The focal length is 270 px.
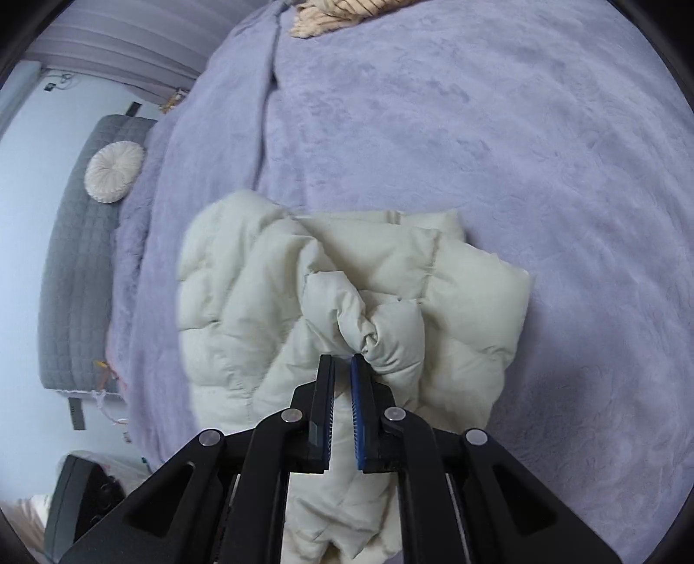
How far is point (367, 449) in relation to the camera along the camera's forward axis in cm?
6.8

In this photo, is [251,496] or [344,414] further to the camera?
[344,414]

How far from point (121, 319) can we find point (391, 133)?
1098 mm

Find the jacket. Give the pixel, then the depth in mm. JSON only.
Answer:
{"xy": [382, 329], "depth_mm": 107}

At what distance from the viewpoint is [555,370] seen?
0.128 metres

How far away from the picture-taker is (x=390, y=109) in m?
0.210

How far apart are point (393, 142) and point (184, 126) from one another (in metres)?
0.847

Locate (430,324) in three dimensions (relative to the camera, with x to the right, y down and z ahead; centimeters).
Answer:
(4.9, 1.6, 13.7)

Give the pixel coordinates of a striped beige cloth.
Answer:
(338, 13)

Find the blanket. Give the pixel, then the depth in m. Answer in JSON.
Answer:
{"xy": [520, 152], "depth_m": 0.141}

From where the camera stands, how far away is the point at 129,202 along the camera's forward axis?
3.120ft

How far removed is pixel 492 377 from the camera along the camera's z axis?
0.114 metres

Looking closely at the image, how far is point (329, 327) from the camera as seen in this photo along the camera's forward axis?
0.117 meters

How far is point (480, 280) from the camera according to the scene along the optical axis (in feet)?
0.409

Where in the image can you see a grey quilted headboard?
[78,260]

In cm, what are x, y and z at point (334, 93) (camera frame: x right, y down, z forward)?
(-0.8, -25.5, 26.4)

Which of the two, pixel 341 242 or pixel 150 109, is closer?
pixel 341 242

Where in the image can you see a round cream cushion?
(115, 172)

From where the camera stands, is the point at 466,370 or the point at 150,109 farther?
the point at 150,109

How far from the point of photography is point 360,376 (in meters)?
0.102

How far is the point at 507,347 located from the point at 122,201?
163.8cm

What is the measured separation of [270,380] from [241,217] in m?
0.095
